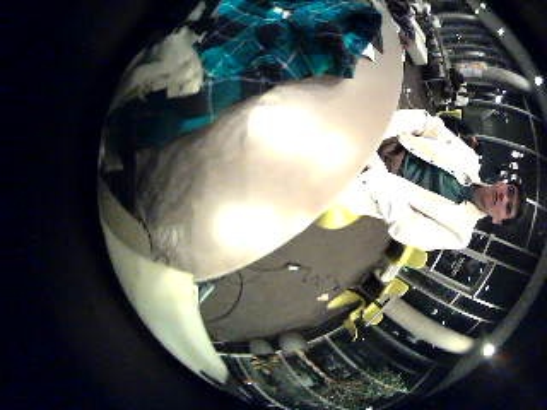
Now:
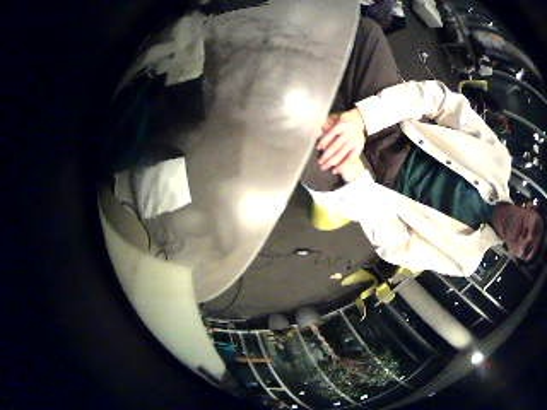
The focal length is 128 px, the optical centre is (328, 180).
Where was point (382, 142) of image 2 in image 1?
[385, 148]
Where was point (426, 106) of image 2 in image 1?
[413, 126]
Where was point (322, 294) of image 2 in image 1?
[308, 318]
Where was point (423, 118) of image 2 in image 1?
[411, 134]
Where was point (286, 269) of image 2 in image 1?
[273, 286]
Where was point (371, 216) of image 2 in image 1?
[388, 192]
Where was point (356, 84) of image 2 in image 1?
hidden
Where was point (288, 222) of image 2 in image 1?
hidden
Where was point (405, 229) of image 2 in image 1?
[410, 207]
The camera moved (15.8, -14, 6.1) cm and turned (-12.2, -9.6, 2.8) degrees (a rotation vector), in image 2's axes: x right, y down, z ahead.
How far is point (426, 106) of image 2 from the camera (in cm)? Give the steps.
Match in image 1: (413, 126)
Lens distortion: too large to triangulate
Depth: about 25.8 cm
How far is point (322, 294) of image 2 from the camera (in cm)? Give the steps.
Match in image 1: (308, 318)
Lens distortion: too large to triangulate
Depth: about 186.9 cm
